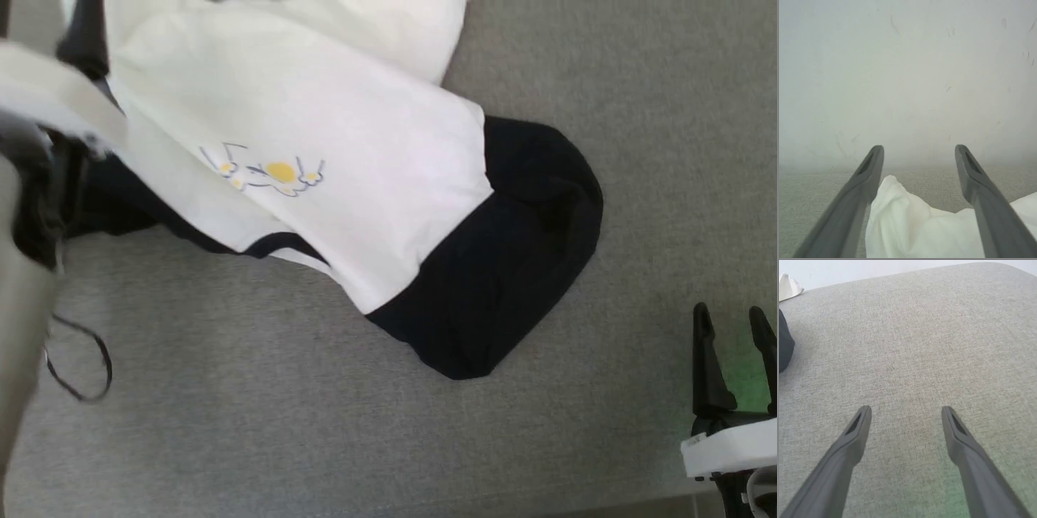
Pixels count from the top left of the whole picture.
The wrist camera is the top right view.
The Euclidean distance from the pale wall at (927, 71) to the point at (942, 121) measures 0.116 metres.
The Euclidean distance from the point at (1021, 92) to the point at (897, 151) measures 0.307 metres.
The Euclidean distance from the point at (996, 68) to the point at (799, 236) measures 0.396 metres.
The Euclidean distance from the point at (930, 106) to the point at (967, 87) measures 0.084 metres.
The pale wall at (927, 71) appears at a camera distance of 0.321 metres.
